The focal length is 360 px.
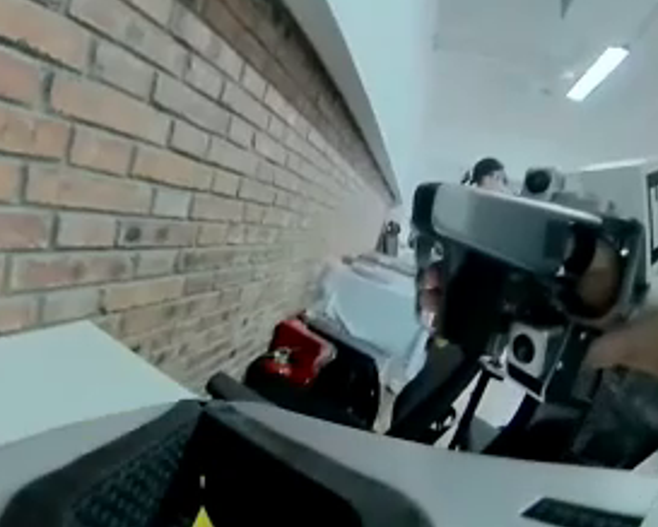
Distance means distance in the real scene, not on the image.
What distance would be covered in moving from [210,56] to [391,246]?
12.525 ft

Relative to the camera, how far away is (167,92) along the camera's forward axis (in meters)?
0.497

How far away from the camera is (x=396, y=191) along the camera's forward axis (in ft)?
11.725

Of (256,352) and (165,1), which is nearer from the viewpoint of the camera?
(165,1)

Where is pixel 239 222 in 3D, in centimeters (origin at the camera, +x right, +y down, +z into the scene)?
(-22.0, -10.3, 90.5)

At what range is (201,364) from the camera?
97.9cm

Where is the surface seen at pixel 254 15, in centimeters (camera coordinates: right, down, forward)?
(-12.3, -51.4, 65.3)

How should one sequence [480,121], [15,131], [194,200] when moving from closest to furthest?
[15,131] → [194,200] → [480,121]

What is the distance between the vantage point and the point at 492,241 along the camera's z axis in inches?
7.06

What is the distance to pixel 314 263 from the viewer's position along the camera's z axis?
1808 mm

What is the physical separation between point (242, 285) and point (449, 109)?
4.054 m

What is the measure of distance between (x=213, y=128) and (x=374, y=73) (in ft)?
2.488

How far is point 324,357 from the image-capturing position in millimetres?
1548

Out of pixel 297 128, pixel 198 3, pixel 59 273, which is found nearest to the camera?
pixel 59 273

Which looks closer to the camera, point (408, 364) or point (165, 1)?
point (165, 1)

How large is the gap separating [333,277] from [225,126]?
138.2 cm

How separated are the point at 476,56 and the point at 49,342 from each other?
4.197 metres

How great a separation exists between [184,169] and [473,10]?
3.460 meters

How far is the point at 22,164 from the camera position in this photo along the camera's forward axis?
304mm

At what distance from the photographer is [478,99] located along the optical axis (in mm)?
4094

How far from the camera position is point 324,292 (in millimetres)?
2005

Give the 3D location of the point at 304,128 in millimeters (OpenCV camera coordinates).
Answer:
(-61, -423, 1124)

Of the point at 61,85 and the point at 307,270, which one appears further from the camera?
the point at 307,270
